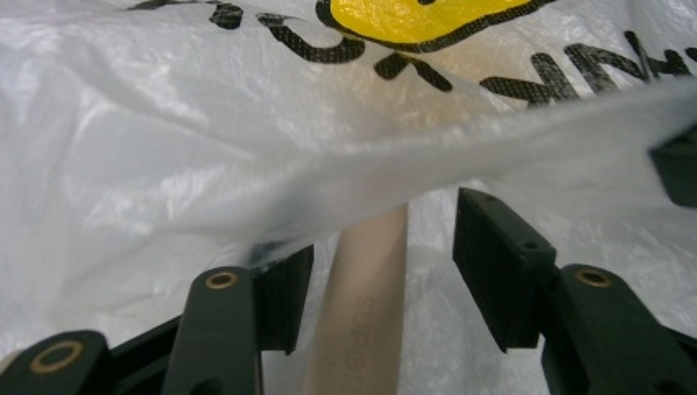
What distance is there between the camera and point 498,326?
72 millimetres

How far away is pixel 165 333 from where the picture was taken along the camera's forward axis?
64mm

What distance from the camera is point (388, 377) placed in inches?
2.72

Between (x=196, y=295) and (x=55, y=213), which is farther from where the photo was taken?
(x=55, y=213)

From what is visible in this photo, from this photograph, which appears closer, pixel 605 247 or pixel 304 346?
pixel 304 346

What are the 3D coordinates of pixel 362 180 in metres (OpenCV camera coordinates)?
(0.004, -0.006, 0.119)

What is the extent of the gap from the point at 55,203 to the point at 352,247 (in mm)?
105

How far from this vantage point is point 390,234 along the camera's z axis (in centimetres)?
8.9

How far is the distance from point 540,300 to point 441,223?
46 mm

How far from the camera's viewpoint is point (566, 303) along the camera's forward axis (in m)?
0.060

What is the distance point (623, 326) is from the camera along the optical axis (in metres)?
0.054

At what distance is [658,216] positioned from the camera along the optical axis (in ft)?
0.453

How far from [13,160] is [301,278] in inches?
4.70

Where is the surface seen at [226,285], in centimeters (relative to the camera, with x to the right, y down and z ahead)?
(-2.4, 1.7, 6.8)

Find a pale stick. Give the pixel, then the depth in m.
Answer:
(362, 313), 0.075 m

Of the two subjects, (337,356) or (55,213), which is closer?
(337,356)

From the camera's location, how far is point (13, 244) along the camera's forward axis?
0.363ft

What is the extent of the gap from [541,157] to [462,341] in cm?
9.1
